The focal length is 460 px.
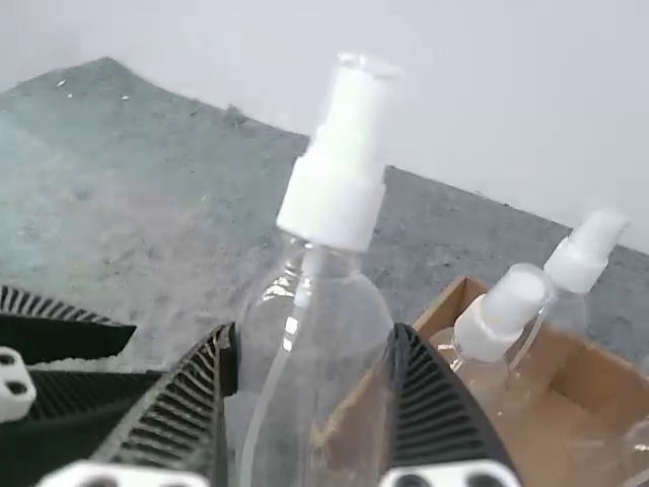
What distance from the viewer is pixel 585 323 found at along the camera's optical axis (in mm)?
243

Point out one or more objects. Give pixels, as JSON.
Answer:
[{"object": "bottle", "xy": [317, 346]}]

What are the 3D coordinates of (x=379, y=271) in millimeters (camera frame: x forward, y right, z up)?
(386, 39, -23)

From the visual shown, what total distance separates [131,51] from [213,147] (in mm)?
234

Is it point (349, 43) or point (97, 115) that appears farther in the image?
point (97, 115)

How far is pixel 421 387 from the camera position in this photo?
10.0 centimetres

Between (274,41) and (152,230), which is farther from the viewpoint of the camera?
(274,41)

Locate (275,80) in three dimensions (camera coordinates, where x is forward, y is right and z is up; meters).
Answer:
(0.531, -0.068, 0.190)

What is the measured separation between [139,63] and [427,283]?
1.675 feet

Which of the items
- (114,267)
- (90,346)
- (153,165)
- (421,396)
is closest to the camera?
(421,396)

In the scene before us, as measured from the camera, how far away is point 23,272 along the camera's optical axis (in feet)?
1.191

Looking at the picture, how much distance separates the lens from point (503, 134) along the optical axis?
1.428ft

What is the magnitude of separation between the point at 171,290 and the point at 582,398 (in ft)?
0.985

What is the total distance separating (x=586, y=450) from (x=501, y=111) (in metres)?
0.288

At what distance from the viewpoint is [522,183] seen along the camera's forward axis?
17.80 inches

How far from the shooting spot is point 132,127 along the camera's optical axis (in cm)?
54.4

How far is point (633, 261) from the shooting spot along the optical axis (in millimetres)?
420

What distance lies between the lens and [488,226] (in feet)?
1.452
